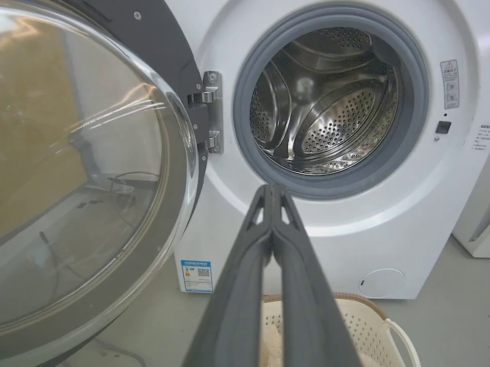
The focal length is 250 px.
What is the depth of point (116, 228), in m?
0.306
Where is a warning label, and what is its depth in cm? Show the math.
Location: (448, 65)
Edge pixels: (448, 60), (453, 108)
Apparent span = sqrt((453 - 448)^2 + (108 - 60)^2) = 48 px
Physical span ≈ 7.9 cm
Distance = focal length * physical span / apparent span = 250 * 7.9 / 48 = 41.1 cm
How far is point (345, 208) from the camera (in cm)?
51.5
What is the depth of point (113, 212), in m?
0.300
